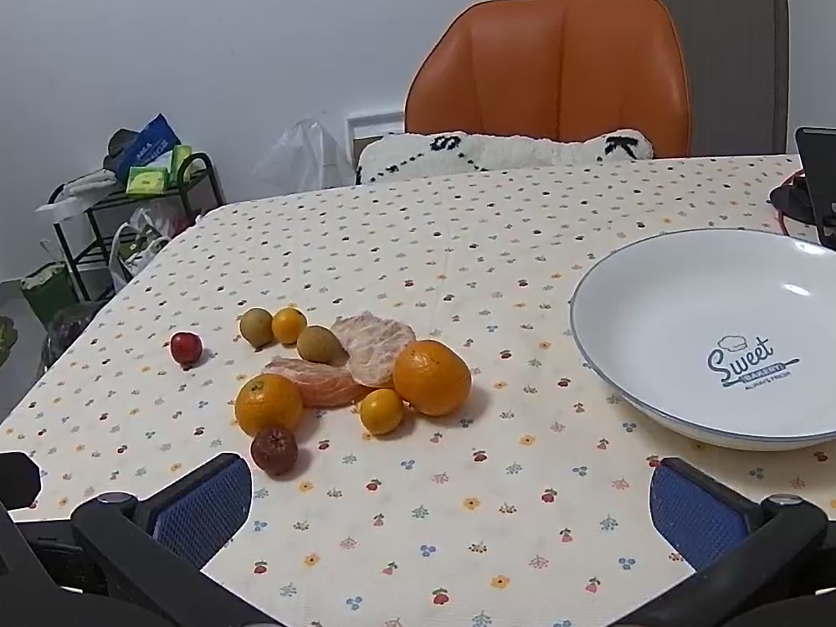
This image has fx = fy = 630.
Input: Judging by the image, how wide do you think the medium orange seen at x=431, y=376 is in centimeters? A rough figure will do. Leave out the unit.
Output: 4
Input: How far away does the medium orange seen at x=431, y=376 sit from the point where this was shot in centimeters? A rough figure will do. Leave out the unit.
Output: 33
